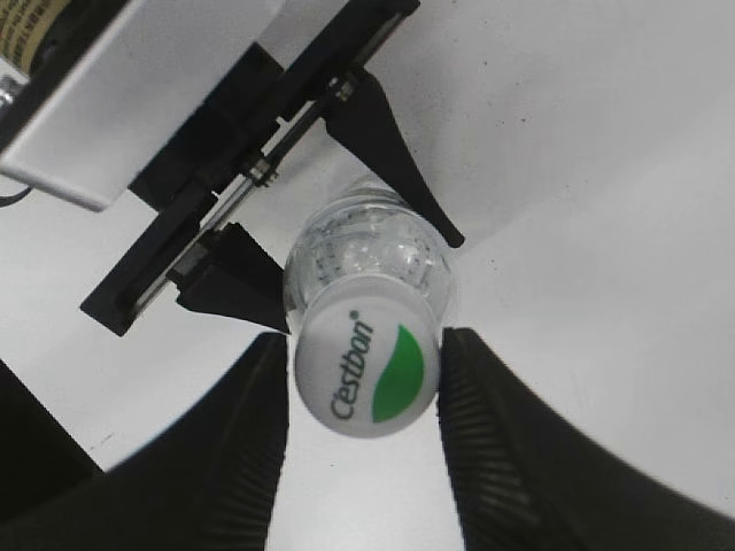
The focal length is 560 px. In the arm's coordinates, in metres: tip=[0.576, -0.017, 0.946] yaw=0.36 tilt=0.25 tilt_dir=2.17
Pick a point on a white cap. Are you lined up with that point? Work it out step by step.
White cap: at (365, 373)
Where the gripper would land: (364, 372)
Offset right in the picture ≈ 0.000 m
Offset up in the picture ≈ 0.004 m
Picture right, in the arm's axes = (cos(yaw), sin(yaw)) = (cos(0.36), sin(0.36)) = (0.936, 0.352)
Picture up, in the arm's axes = (-sin(yaw), cos(yaw)) = (-0.352, 0.936)
Move = offset right × picture right + offset up × picture up = 0.000 × (0.936, 0.352) + 0.004 × (-0.352, 0.936) = (-0.001, 0.004) m
New position = tip + move = (0.576, -0.017) + (-0.001, 0.004) = (0.575, -0.013) m
Length of the move = √((-0.001)² + 0.004²) = 0.004 m
Lined up (within 0.02 m)? 0.004 < 0.02, so yes
